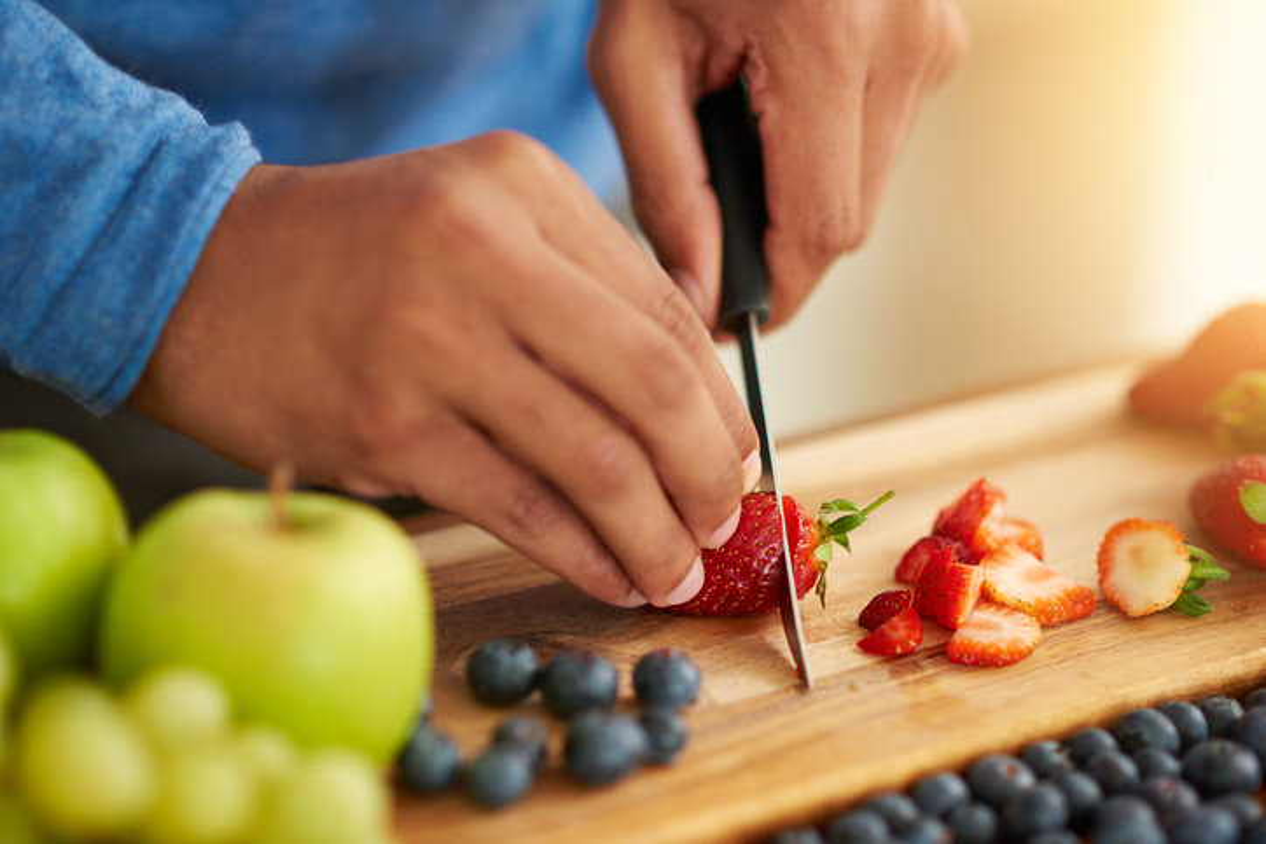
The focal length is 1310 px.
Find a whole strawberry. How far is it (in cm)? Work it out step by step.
Position in the image: (763, 554)
Opposite edges: (675, 612), (890, 493)
Size in pixels = sqrt((890 - 675)^2 + (612 - 493)^2) = 246 px
Real size ≈ 6.3 cm
Distance from the camera = focal length * real size / size in pixels = 1310 * 6.3 / 246 = 33.5 cm
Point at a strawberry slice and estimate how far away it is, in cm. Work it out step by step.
Position in the image: (1153, 568)
Opposite edges: (1099, 553), (1224, 579)
Size in pixels = sqrt((1224 - 1099)^2 + (579 - 553)^2) = 128 px
Real size ≈ 3.4 cm
Distance from the camera = focal length * real size / size in pixels = 1310 * 3.4 / 128 = 34.8 cm
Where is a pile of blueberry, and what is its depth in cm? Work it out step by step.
Position in the image: (563, 699)
Opposite edges: (399, 759), (696, 689)
Size in pixels = sqrt((696 - 399)^2 + (759 - 689)^2) = 305 px
Real size ≈ 6.5 cm
Distance from the camera = focal length * real size / size in pixels = 1310 * 6.5 / 305 = 27.9 cm
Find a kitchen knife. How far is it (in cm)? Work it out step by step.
Position in the image: (749, 296)
Opposite edges: (723, 91), (806, 684)
Size in pixels = sqrt((806 - 723)^2 + (684 - 91)^2) = 599 px
Real size ≈ 18.4 cm
Distance from the camera = focal length * real size / size in pixels = 1310 * 18.4 / 599 = 40.2 cm
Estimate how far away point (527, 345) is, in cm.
28.0
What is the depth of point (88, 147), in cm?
28.3
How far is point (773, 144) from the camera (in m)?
0.39
